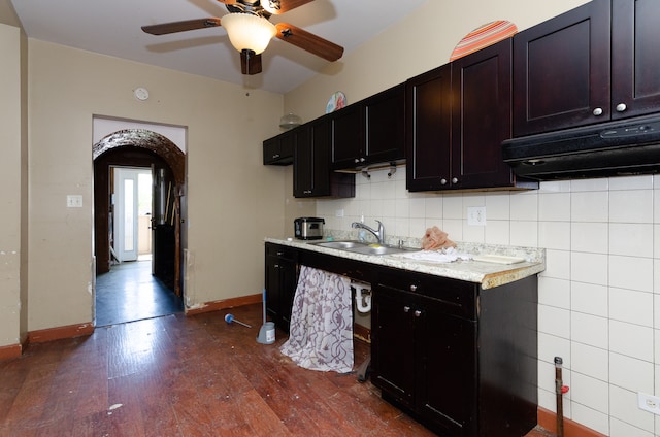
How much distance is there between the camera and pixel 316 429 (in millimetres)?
1779

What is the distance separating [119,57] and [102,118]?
656mm

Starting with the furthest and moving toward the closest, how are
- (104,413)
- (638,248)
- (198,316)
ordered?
1. (198,316)
2. (104,413)
3. (638,248)

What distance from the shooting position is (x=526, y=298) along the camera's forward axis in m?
1.76

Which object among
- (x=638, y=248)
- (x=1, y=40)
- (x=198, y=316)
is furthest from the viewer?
(x=198, y=316)

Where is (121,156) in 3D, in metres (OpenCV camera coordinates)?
(-3.83, -1.14, 5.87)

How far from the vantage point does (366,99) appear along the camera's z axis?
2.54 meters

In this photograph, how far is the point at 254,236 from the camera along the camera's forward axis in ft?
13.8

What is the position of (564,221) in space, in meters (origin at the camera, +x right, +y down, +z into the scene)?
(1.27, 0.01, 1.73)

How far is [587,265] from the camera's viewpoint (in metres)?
1.66

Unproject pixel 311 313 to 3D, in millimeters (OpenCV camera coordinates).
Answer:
(-150, 793, 2664)

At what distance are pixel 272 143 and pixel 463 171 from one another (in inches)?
105

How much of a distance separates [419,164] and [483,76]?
0.61 metres

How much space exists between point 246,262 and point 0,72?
9.30 ft

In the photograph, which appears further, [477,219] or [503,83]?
[477,219]

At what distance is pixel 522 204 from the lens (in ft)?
6.26

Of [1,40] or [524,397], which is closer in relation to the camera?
[524,397]

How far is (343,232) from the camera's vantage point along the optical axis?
340 cm

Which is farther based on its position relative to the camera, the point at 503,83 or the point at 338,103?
the point at 338,103

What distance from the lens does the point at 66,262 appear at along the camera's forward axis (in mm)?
3119

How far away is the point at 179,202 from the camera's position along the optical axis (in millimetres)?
4289

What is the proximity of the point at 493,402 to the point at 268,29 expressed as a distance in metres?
2.30

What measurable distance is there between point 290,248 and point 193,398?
1.37 metres
